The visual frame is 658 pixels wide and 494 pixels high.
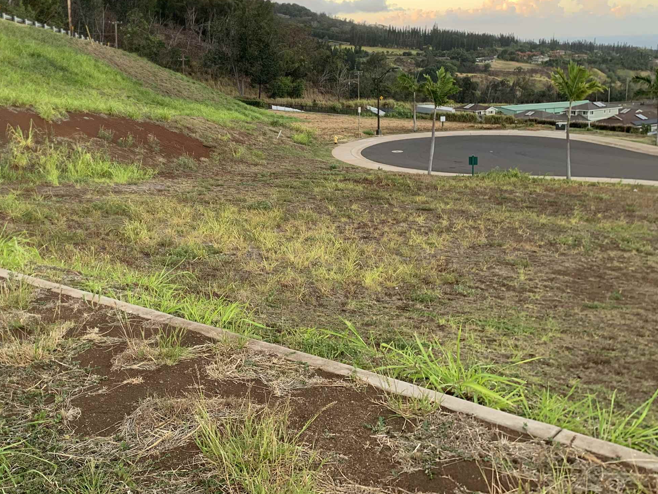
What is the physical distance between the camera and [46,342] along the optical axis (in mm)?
3627

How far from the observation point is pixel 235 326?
15.0ft

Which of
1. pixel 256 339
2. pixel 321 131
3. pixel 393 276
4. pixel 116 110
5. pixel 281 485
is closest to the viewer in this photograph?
pixel 281 485

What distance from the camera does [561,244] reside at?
433 inches

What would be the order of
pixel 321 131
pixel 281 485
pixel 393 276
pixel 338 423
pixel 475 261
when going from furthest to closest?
pixel 321 131 → pixel 475 261 → pixel 393 276 → pixel 338 423 → pixel 281 485

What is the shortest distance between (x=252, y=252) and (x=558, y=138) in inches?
1589

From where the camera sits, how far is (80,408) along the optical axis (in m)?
3.01

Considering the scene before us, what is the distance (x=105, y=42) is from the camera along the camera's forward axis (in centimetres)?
7519

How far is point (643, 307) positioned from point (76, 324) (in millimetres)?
6590

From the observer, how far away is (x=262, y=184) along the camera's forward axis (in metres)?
16.8

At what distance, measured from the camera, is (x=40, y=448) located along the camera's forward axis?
2642 mm

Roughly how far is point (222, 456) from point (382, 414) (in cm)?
93

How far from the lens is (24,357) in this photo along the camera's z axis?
3424 mm

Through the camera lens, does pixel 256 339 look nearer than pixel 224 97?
Yes

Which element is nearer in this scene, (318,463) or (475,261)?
(318,463)

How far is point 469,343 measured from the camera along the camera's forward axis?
5534mm

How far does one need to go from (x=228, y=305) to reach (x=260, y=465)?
332 cm

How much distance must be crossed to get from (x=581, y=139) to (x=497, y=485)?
151 ft

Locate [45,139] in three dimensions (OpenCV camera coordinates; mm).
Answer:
(-7775, -2921, 15221)

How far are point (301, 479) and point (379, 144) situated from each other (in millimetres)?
36482

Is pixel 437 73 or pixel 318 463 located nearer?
pixel 318 463

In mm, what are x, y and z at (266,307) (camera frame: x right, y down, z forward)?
(-654, 612, 6057)

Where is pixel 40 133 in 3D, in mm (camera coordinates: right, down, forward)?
(-8027, -3144, 15429)
